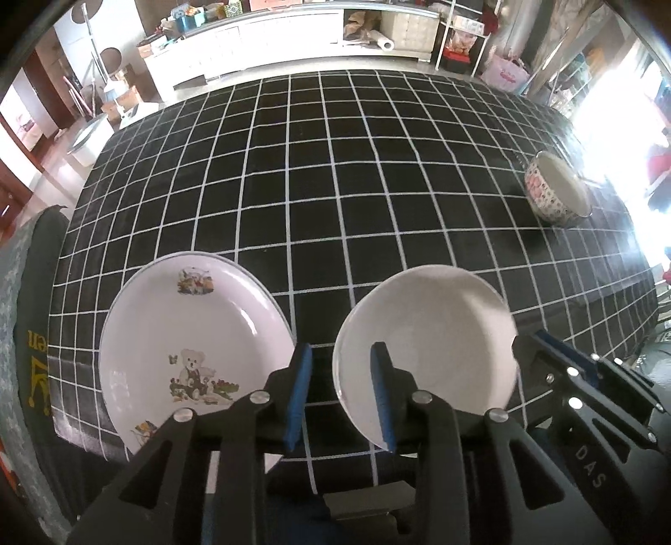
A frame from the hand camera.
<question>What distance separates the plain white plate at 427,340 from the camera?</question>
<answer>16.7 centimetres</answer>
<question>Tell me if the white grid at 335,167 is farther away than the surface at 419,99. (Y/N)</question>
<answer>N</answer>
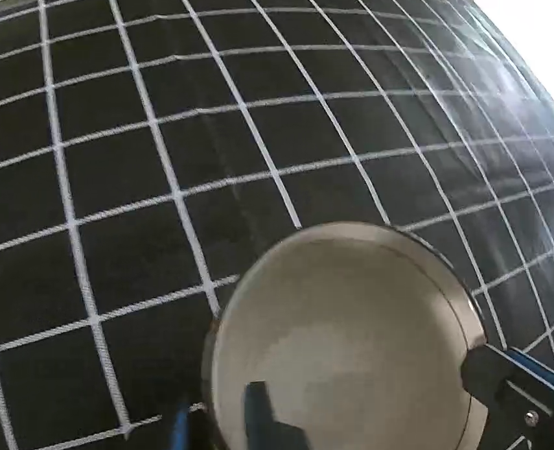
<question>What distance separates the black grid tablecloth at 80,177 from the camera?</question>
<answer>17.1 centimetres</answer>
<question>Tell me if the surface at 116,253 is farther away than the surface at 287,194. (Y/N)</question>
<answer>N</answer>
